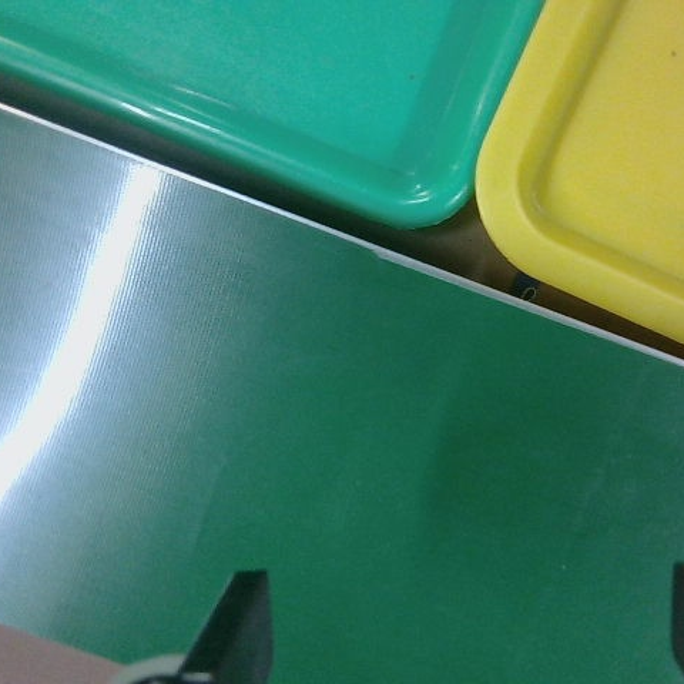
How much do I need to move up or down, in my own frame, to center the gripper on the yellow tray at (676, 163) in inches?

4.5 inches up

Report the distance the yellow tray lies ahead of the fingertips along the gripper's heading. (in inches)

Approx. 4.3 inches

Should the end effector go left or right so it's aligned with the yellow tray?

Right

